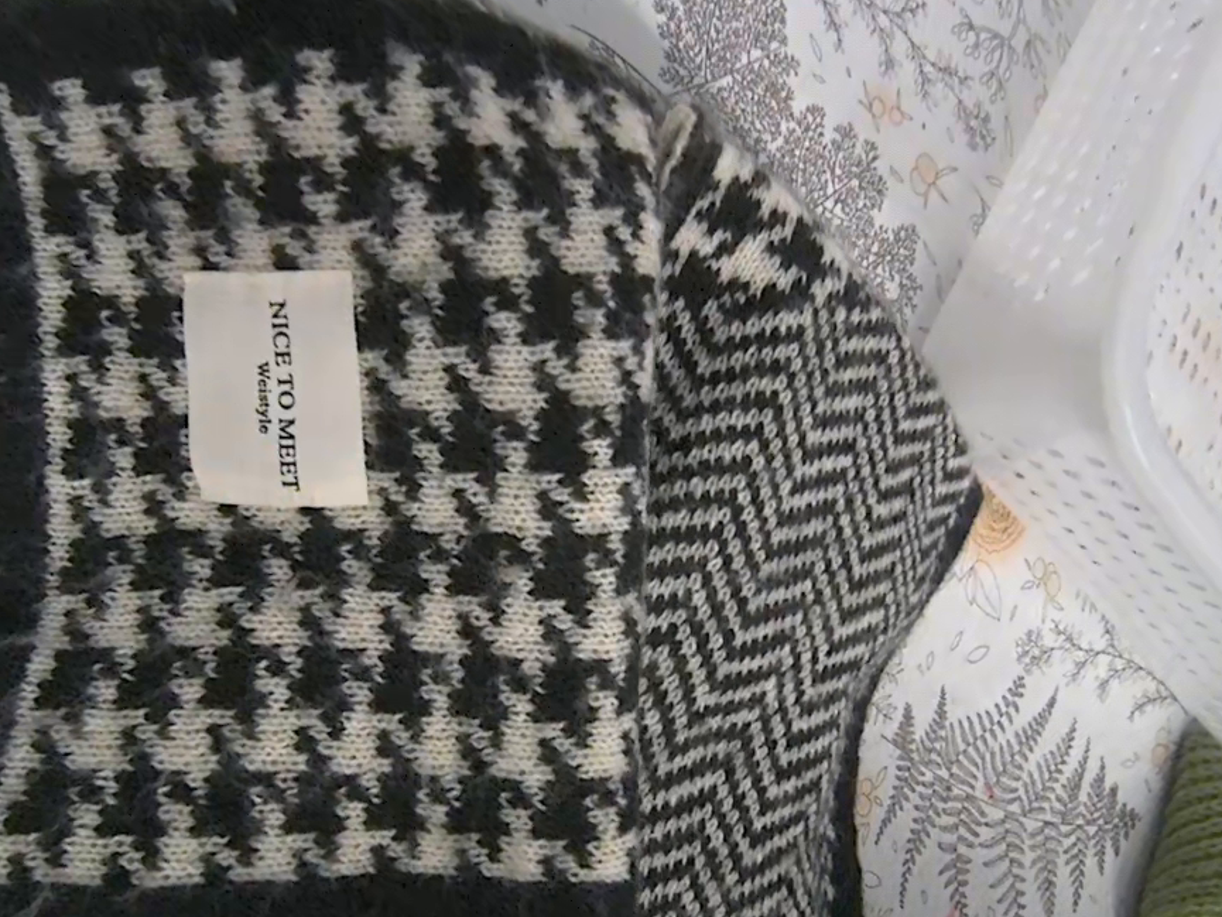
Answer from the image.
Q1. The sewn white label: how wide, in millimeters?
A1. about 41 mm

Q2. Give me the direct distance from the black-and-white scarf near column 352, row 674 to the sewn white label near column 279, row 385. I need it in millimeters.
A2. about 63 mm

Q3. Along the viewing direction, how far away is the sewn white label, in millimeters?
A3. about 212 mm

